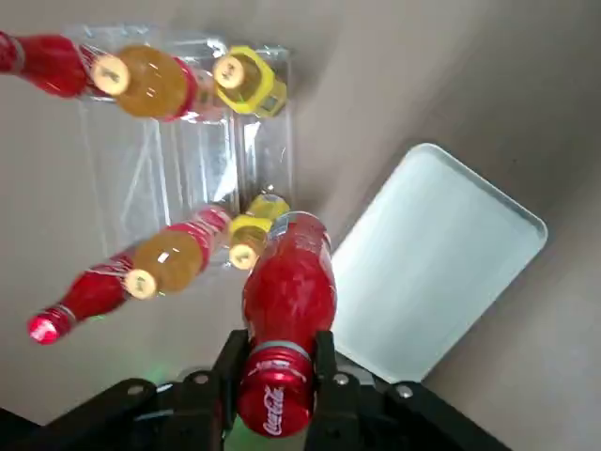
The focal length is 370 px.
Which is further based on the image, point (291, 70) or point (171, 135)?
point (171, 135)

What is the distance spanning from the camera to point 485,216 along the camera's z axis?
0.581 metres

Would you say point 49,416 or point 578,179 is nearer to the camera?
point 578,179

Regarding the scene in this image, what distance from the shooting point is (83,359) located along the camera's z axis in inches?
28.08

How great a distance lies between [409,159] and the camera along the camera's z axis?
567mm

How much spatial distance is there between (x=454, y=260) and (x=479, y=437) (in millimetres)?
562

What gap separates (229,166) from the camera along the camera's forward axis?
0.591 m

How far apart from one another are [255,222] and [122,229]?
328 mm

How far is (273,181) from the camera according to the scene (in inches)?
23.39

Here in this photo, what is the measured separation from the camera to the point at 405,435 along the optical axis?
0.313ft

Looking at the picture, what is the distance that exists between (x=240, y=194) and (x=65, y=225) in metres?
0.325

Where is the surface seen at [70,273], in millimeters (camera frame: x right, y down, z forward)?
(-426, 80, 666)

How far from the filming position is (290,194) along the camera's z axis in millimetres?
598

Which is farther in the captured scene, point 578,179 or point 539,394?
point 539,394

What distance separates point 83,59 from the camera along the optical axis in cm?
31.3

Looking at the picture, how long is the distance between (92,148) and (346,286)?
1.590 feet

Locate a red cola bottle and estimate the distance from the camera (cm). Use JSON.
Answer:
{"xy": [286, 292], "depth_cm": 16.6}

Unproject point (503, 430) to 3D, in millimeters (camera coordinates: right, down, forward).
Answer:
(382, 379, 683)
